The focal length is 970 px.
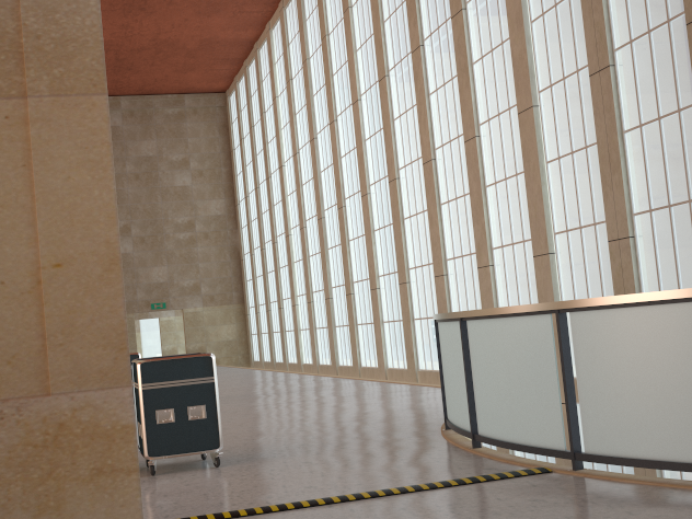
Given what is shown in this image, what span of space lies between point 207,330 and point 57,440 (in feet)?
179

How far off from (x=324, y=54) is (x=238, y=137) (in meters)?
21.3

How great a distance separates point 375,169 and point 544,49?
42.7ft

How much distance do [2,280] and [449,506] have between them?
14.9 ft

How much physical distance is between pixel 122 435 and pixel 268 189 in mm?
45619

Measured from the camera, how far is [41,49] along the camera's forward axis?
6731mm

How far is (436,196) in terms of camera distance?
29.3 m

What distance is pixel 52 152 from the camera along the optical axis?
6686mm

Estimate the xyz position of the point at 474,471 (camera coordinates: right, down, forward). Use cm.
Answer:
(141, 233, 1068)

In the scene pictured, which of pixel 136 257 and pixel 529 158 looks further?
pixel 136 257

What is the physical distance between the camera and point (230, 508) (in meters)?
9.75

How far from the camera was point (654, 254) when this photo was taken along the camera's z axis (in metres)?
19.1

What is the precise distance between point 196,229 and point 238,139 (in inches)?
246

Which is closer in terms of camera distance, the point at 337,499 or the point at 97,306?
the point at 97,306

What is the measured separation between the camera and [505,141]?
2487 centimetres

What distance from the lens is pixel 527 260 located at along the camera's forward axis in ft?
79.4

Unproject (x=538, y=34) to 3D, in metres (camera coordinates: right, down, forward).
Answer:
(4.48, -5.25, 22.84)

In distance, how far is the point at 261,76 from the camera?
52.0m

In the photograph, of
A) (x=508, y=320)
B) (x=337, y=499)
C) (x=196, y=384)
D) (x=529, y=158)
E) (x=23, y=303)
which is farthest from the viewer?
(x=529, y=158)

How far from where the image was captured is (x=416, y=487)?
386 inches

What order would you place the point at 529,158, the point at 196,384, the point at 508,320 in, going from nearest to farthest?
the point at 508,320 → the point at 196,384 → the point at 529,158

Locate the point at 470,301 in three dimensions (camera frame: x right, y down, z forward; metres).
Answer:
(3.54, 1.20, 27.73)

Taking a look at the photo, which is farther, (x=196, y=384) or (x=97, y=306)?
(x=196, y=384)
